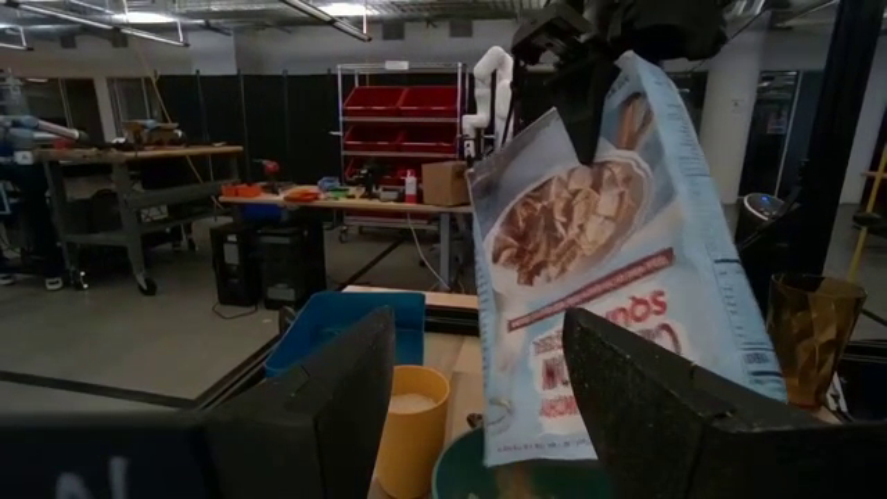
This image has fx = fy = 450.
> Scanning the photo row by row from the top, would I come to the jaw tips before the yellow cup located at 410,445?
Yes.
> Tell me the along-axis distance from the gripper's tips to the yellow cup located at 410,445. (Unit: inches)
That'd be 8.3 in.
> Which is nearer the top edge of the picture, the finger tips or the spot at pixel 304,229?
The spot at pixel 304,229 is nearer the top of the picture than the finger tips.
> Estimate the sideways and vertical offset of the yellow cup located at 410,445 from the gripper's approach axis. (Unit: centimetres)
It's 4.2 cm to the left and 23.2 cm down.
